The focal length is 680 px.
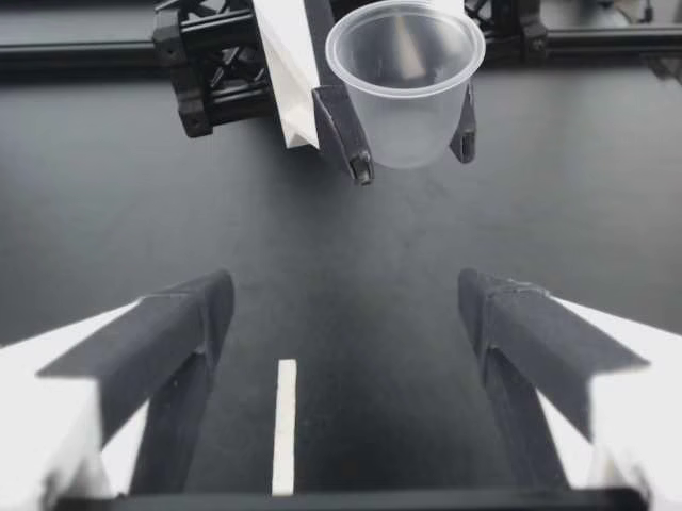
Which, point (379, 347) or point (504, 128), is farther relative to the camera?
point (504, 128)

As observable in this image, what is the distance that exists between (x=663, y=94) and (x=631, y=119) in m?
0.048

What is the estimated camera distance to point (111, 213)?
41.9 cm

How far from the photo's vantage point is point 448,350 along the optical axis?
342mm

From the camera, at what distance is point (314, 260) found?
0.389 meters

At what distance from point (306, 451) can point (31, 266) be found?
0.660 ft

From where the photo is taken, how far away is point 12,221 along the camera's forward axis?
41.4 centimetres

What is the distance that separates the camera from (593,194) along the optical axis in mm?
425

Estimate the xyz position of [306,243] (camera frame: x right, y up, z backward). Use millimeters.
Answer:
(-33, 5, -399)

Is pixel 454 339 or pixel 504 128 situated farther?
pixel 504 128

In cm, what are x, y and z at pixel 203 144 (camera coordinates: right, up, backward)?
(-11.0, 7.5, -47.2)

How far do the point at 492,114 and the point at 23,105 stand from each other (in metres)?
0.346

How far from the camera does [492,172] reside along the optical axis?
0.444 metres

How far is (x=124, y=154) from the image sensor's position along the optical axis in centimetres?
46.1

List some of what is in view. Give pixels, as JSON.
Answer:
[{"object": "cup", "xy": [405, 76]}]

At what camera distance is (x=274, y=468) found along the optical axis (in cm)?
29.6

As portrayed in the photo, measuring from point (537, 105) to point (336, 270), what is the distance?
22.1 cm
